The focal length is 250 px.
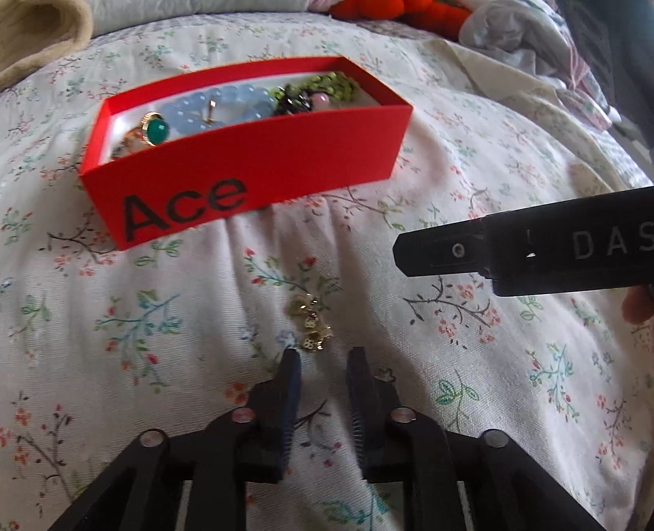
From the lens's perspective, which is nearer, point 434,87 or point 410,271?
point 410,271

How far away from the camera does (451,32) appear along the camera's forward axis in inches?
22.49

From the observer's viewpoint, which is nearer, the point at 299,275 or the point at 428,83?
the point at 299,275

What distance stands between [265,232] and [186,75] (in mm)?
123

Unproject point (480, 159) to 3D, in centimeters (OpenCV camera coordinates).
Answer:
(14.3, -10.9, 24.4)

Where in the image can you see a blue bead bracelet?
(216, 108)

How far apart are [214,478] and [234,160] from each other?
0.416 feet

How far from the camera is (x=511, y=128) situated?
310 mm

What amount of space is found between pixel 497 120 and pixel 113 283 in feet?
1.42

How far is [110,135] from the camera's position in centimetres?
13.0

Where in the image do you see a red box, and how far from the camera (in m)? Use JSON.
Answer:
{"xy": [254, 175], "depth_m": 0.143}

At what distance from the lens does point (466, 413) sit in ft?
0.35

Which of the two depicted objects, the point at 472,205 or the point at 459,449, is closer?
the point at 459,449

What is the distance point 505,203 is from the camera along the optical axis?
210mm

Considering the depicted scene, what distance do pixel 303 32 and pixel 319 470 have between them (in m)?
0.51

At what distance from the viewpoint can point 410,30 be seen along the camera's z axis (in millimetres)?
531

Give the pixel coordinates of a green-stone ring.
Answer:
(157,128)

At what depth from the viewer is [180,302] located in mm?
129

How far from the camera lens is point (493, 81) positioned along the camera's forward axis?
39.5 cm

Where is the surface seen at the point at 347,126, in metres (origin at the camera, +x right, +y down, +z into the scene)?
(0.010, -0.076, 0.142)
